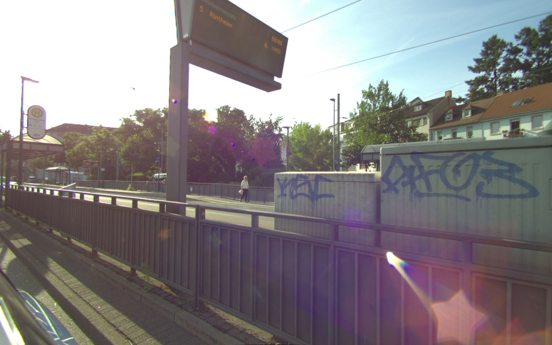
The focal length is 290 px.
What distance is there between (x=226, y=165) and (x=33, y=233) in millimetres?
34637

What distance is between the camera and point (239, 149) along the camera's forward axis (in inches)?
1523

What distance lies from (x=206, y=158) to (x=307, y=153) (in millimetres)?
15119

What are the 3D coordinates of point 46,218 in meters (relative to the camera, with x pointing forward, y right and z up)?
(6.66, -5.23, -1.06)

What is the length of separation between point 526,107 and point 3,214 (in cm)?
4945

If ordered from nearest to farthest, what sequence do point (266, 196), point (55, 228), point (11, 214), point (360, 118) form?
point (55, 228) < point (11, 214) < point (266, 196) < point (360, 118)

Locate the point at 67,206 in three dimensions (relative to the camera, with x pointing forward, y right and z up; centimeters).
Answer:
(557, -397, -67)

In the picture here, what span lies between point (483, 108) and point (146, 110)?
53552mm

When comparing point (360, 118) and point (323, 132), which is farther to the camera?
point (360, 118)

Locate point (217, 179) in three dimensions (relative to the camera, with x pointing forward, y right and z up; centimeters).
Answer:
(4028, -758, -114)

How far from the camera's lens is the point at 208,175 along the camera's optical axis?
132ft

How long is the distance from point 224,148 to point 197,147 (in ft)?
11.7

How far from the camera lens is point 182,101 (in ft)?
10.4

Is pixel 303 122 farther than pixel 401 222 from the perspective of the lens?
Yes

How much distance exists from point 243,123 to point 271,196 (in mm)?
22841

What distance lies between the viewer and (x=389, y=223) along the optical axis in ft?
33.2

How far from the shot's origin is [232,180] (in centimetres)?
4150

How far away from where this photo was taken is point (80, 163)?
41.0 m

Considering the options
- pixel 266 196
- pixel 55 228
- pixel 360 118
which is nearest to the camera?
pixel 55 228

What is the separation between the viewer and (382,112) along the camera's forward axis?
42.8 m

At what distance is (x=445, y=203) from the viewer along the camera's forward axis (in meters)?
11.5

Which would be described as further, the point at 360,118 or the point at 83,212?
the point at 360,118

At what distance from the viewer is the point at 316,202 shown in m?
15.6
